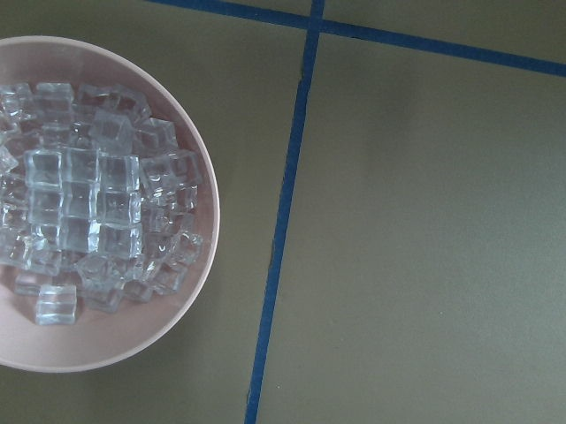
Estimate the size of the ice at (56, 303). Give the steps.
True size: about 2.7 cm
Edges: (56, 285), (56, 323)
Size in pixels = 323 - 285 = 38 px
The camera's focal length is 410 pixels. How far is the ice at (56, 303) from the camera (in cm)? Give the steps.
Depth = focal length * true size / size in pixels = 410 * 2.7 / 38 = 29.1 cm
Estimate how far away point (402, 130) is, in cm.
34.1
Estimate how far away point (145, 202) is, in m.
0.29
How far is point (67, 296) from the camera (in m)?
0.29
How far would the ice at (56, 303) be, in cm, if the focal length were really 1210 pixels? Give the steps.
Depth = focal length * true size / size in pixels = 1210 * 2.7 / 38 = 86.0 cm
